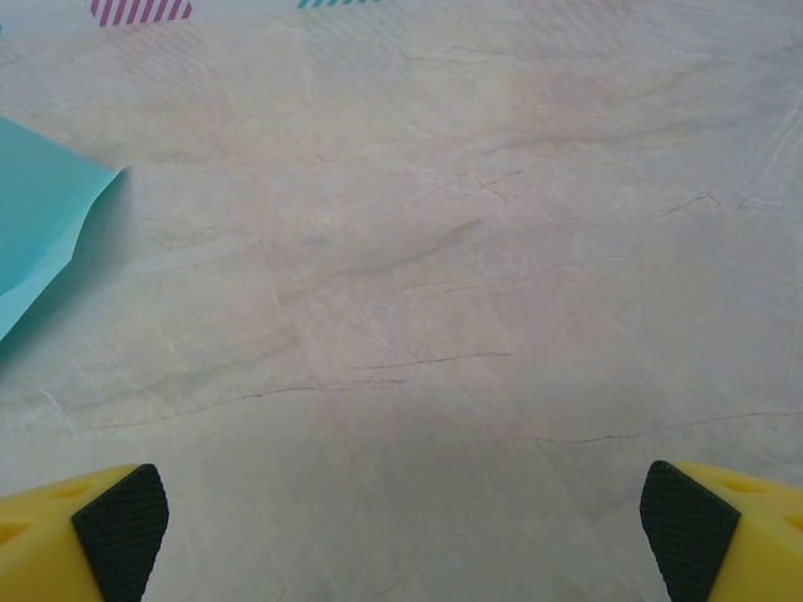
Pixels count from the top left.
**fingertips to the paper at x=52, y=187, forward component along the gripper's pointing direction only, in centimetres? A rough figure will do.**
19

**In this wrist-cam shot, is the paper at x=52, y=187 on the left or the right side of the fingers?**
left

